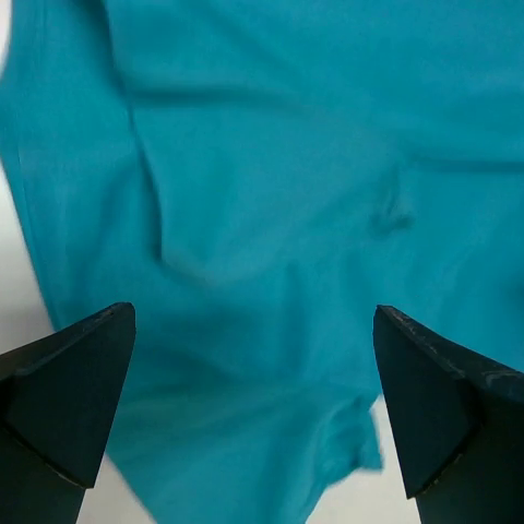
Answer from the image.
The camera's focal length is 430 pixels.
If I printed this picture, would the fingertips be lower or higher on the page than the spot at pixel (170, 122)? lower
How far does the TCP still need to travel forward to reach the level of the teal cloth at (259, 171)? 10 centimetres
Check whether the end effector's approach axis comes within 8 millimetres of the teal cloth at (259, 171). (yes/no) no
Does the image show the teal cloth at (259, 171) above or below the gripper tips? above
